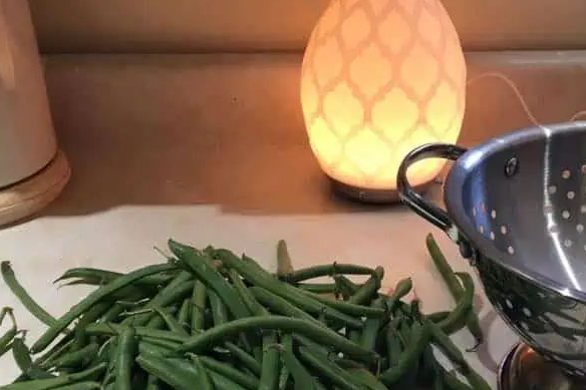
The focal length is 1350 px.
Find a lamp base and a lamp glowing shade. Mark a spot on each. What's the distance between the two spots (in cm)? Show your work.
Lamp base: pixel (373, 192), depth ~ 92.4 cm
Lamp glowing shade: pixel (381, 87), depth ~ 86.7 cm
Difference in the image plane ~ 6.3 cm
Depth difference = 92.4 - 86.7 = 5.7 cm
Distance = sqrt(difference in the image plane**2 + depth difference**2) = sqrt(6.3**2 + 5.7**2) = 8.5 cm
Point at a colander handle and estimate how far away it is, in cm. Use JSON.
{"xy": [417, 198], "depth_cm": 71.6}
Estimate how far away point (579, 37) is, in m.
1.02
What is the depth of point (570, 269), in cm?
82.1
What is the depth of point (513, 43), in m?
1.01
